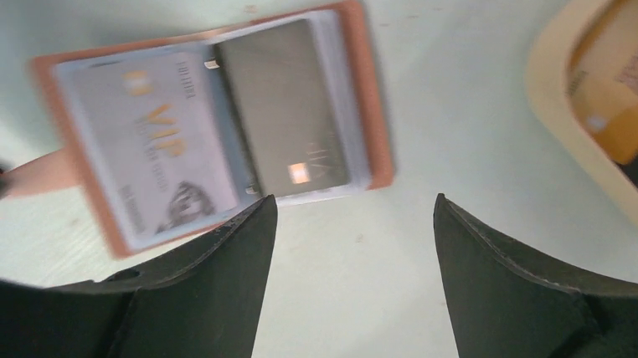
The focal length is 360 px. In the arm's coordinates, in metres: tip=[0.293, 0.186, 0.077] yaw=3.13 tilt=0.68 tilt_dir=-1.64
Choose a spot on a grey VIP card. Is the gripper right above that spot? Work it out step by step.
Grey VIP card: pixel (270, 63)
Where the gripper would land: (351, 177)
Gap right in the image ≈ -0.040 m
Gap up in the image ≈ 0.059 m
Image right, in the arm's axes = (cos(yaw), sin(yaw)) = (cos(3.13), sin(3.13)) = (-1.000, 0.012)
Image up, in the arm's axes = (-sin(yaw), cos(yaw)) = (-0.012, -1.000)
Move = gap right × image right + gap up × image up = -0.040 × (-1.000, 0.012) + 0.059 × (-0.012, -1.000) = (0.039, -0.059) m
Goal = tip + move = (0.293, 0.186) + (0.039, -0.059) = (0.332, 0.127) m
Distance to move = √(0.039² + (-0.059)²) = 0.071 m
Lined up (within 0.02 m)? 0.071 ≥ 0.02, so no
